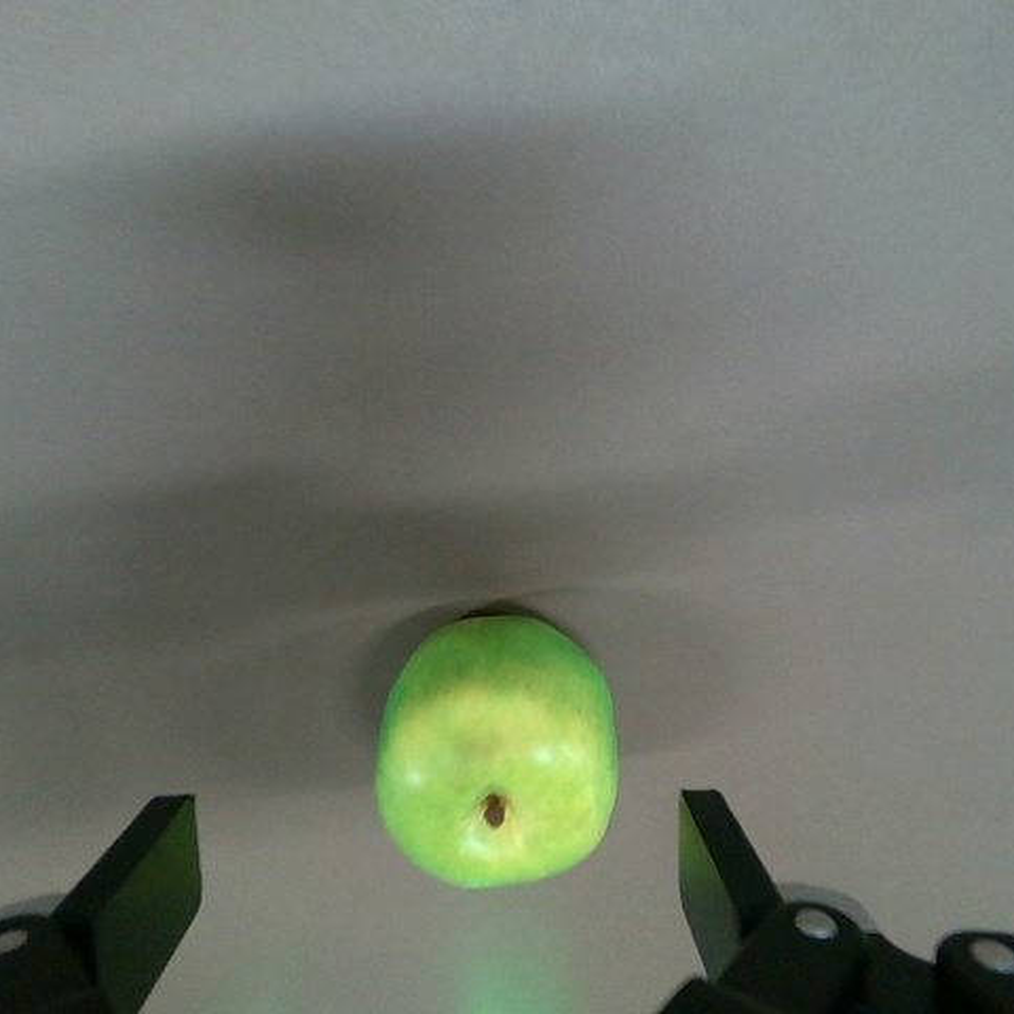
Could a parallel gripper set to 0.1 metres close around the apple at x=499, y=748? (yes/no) yes
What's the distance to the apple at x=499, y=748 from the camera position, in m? 0.234 metres
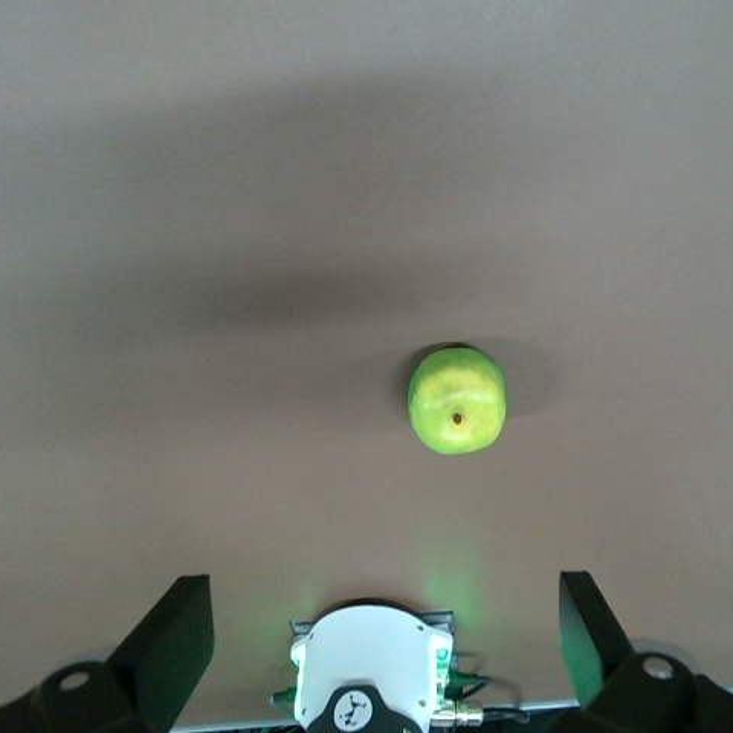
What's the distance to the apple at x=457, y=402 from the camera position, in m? 0.438 metres
